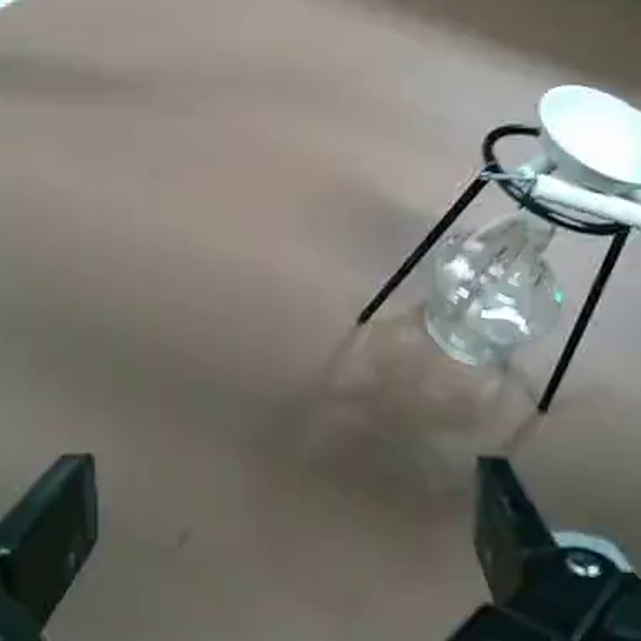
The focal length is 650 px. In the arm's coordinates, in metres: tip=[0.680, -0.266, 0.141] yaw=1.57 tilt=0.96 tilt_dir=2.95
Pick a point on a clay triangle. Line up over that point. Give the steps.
Clay triangle: at (591, 195)
Going straight down, the gripper lands at: (216, 634)
Gap right in the image ≈ 0.124 m
Gap up in the image ≈ 0.140 m
Image right, in the arm's axes = (cos(yaw), sin(yaw)) = (cos(1.57), sin(1.57)) = (0.001, 1.000)
Image up, in the arm's axes = (-sin(yaw), cos(yaw)) = (-1.000, 0.001)
Move = gap right × image right + gap up × image up = 0.124 × (0.001, 1.000) + 0.140 × (-1.000, 0.001) = (-0.140, 0.124) m
New position = tip + move = (0.680, -0.266) + (-0.140, 0.124) = (0.540, -0.142) m
Distance to move = √((-0.140)² + 0.124²) = 0.187 m
Lined up already (within 0.02 m)? 0.187 ≥ 0.02, so no
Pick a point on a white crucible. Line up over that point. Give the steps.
White crucible: at (605, 139)
Going straight down, the gripper lands at: (216, 634)
Gap right in the image ≈ 0.131 m
Gap up in the image ≈ 0.165 m
Image right, in the arm's axes = (cos(yaw), sin(yaw)) = (cos(1.57), sin(1.57)) = (0.001, 1.000)
Image up, in the arm's axes = (-sin(yaw), cos(yaw)) = (-1.000, 0.001)
Move = gap right × image right + gap up × image up = 0.131 × (0.001, 1.000) + 0.165 × (-1.000, 0.001) = (-0.165, 0.131) m
New position = tip + move = (0.680, -0.266) + (-0.165, 0.131) = (0.515, -0.135) m
Distance to move = √((-0.165)² + 0.131²) = 0.211 m
Lined up already (within 0.02 m)? 0.211 ≥ 0.02, so no
